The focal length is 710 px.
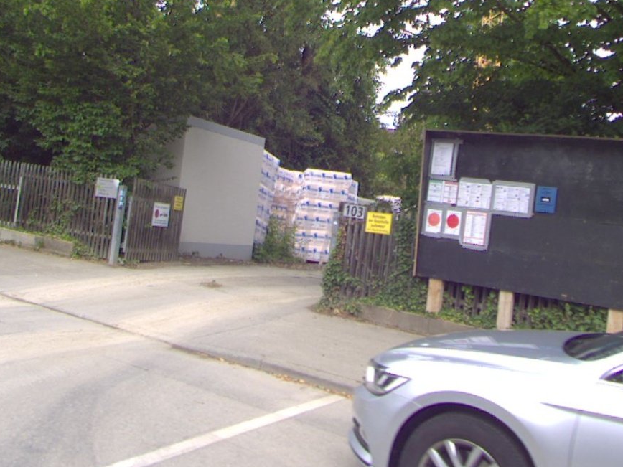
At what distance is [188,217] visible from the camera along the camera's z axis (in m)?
14.3

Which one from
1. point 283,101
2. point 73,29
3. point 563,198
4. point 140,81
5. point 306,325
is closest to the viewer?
point 563,198

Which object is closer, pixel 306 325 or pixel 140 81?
pixel 306 325

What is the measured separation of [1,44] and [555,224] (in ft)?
36.5

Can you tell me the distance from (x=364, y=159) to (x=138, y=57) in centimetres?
2065

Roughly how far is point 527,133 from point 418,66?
296 centimetres

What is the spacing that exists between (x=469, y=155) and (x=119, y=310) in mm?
4461

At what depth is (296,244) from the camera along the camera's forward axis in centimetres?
1981

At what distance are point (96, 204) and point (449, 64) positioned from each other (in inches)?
252

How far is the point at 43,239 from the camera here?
40.1 ft

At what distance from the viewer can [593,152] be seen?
7562 millimetres

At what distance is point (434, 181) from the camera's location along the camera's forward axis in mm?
8562

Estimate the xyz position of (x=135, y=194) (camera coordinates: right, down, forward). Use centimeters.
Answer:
(-292, -63, 1171)

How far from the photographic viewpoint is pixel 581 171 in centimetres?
765

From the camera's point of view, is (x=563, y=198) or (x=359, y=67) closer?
(x=563, y=198)

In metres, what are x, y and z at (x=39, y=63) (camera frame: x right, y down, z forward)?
(-4.60, -2.77, 11.89)

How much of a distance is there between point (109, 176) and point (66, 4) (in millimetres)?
2711

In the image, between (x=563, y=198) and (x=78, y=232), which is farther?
(x=78, y=232)

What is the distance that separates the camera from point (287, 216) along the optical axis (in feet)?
70.6

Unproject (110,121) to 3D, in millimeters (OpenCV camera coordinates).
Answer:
(-3254, -1754, 11434)

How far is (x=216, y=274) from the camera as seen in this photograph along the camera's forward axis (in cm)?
1208

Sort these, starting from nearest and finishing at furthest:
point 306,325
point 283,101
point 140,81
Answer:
point 306,325 → point 140,81 → point 283,101

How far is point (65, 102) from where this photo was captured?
1189 cm
